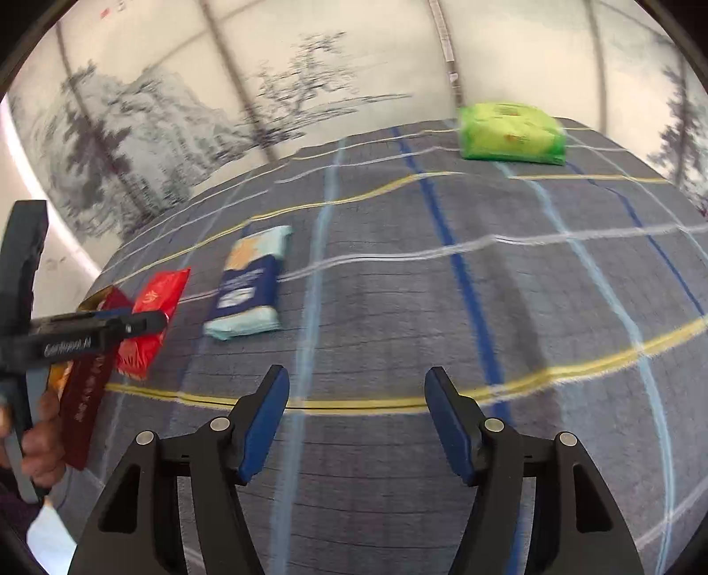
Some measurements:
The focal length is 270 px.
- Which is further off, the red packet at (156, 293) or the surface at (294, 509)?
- the red packet at (156, 293)
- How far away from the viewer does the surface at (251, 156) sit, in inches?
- 24.4 in
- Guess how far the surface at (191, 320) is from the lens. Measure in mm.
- 219 mm
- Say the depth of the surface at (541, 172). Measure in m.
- 0.228 m
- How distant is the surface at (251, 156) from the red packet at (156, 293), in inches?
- 23.0 in
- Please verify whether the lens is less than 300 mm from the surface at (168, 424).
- yes
